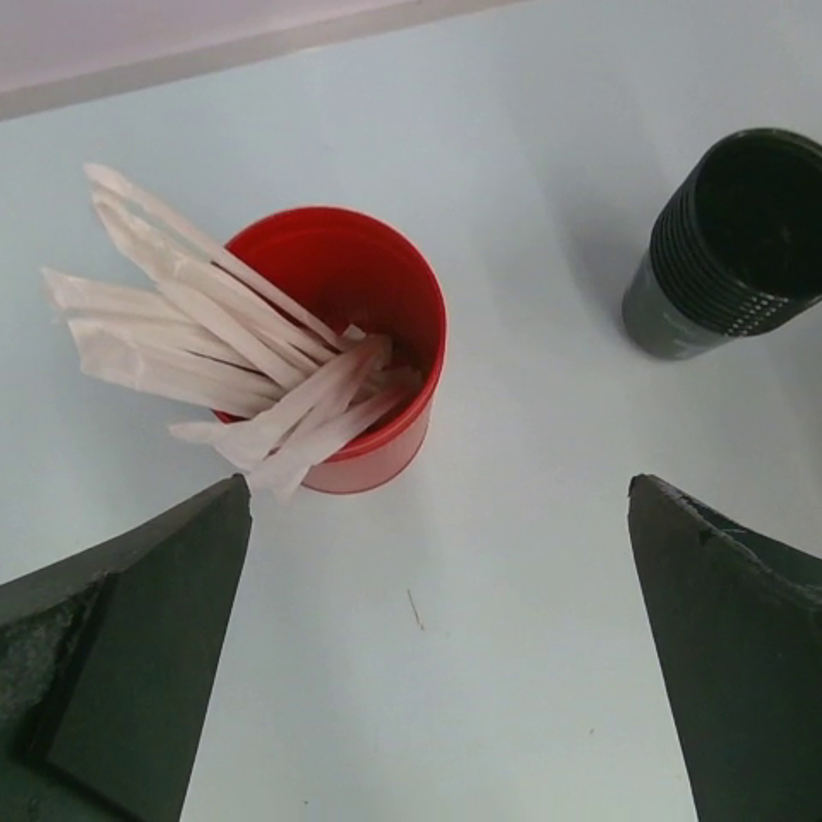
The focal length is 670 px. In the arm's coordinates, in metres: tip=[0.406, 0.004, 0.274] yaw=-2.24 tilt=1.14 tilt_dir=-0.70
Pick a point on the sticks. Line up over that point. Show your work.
Sticks: at (180, 326)
Going straight down, the gripper lands at: (423, 557)
Offset right in the picture ≈ -0.091 m
Offset up in the picture ≈ 0.075 m
Picture right, in the arm's axes = (cos(yaw), sin(yaw)) = (cos(-2.24), sin(-2.24)) = (-0.620, -0.784)
Picture up, in the arm's axes = (-sin(yaw), cos(yaw)) = (0.784, -0.620)
Move = offset right · picture right + offset up · picture up = -0.091 · (-0.620, -0.784) + 0.075 · (0.784, -0.620) = (0.115, 0.025) m
Goal = tip + move = (0.406, 0.004) + (0.115, 0.025) = (0.521, 0.029) m
Distance to move = √(0.115² + 0.025²) = 0.118 m
Lined up already (within 0.02 m)? 0.118 ≥ 0.02, so no
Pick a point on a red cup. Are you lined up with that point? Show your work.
Red cup: at (379, 302)
Going straight down, the gripper lands at: (423, 557)
Offset right in the picture ≈ -0.025 m
Offset up in the picture ≈ 0.135 m
Picture right, in the arm's axes = (cos(yaw), sin(yaw)) = (cos(-2.24), sin(-2.24)) = (-0.620, -0.784)
Picture up, in the arm's axes = (-sin(yaw), cos(yaw)) = (0.784, -0.620)
Move = offset right · picture right + offset up · picture up = -0.025 · (-0.620, -0.784) + 0.135 · (0.784, -0.620) = (0.121, -0.064) m
Goal = tip + move = (0.406, 0.004) + (0.121, -0.064) = (0.527, -0.060) m
Distance to move = √(0.121² + (-0.064)²) = 0.137 m
Lined up (within 0.02 m)? 0.137 ≥ 0.02, so no
